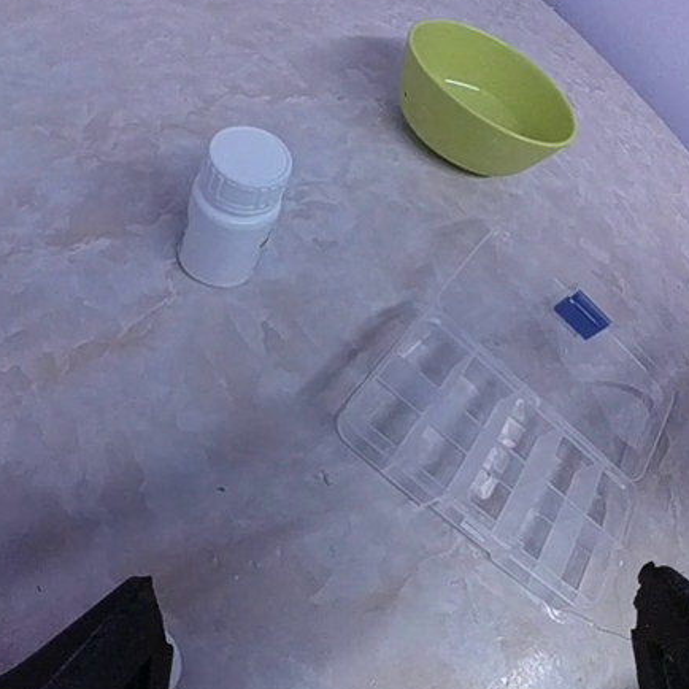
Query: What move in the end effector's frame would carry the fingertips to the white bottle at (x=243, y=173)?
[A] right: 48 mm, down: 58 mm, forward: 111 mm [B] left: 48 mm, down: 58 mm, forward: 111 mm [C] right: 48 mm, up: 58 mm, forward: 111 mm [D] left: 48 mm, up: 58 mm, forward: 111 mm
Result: D
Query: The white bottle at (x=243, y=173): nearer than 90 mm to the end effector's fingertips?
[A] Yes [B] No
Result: B
